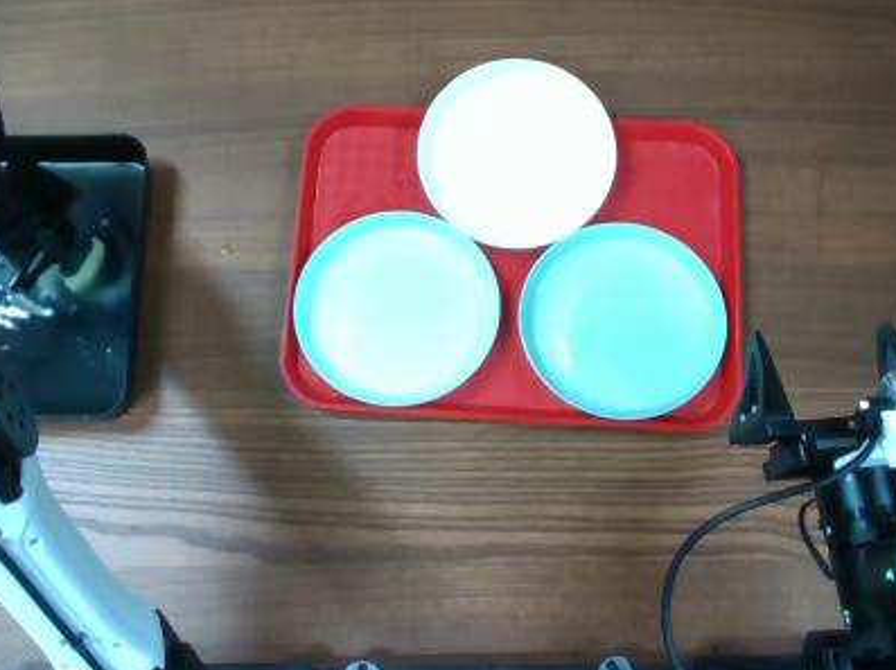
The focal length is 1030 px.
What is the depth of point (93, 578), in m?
0.64
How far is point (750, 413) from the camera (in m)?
0.73
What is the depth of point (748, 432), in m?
0.71
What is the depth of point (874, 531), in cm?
66.5
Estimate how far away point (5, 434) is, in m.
0.52
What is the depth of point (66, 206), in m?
0.86
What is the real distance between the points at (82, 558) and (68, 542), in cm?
1.8
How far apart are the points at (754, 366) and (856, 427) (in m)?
0.08
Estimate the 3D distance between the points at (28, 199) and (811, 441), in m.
0.61
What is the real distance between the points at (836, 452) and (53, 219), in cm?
63.6
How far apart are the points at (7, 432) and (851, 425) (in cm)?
51.5
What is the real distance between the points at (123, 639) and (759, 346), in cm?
46.6
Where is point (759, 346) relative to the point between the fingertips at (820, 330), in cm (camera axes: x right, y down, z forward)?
-5.0, 1.1, -2.2
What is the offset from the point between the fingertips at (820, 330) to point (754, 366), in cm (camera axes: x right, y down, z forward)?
-5.0, 2.6, -1.0
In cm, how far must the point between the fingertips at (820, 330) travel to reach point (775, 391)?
8.1
